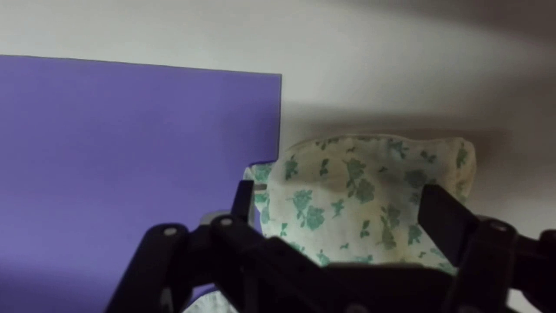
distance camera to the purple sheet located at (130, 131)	0.214 meters.
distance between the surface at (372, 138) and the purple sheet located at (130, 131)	0.157 meters.
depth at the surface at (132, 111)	0.211 meters.
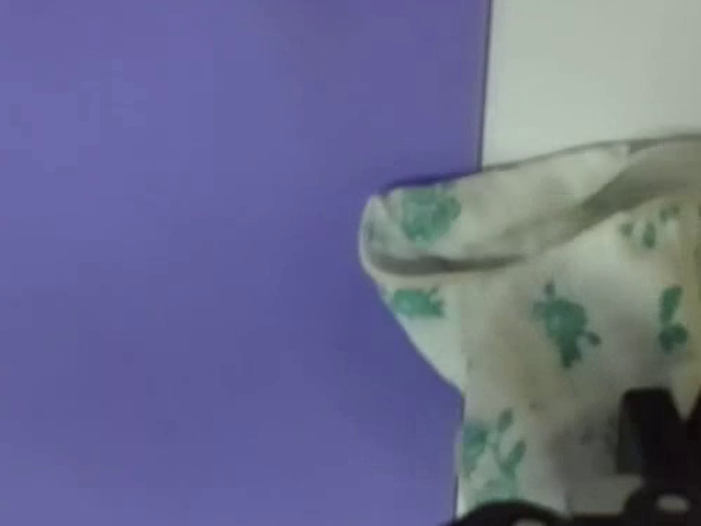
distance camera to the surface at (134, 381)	0.220 meters.
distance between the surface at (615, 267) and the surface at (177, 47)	0.094 meters.
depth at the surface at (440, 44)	0.198 meters.
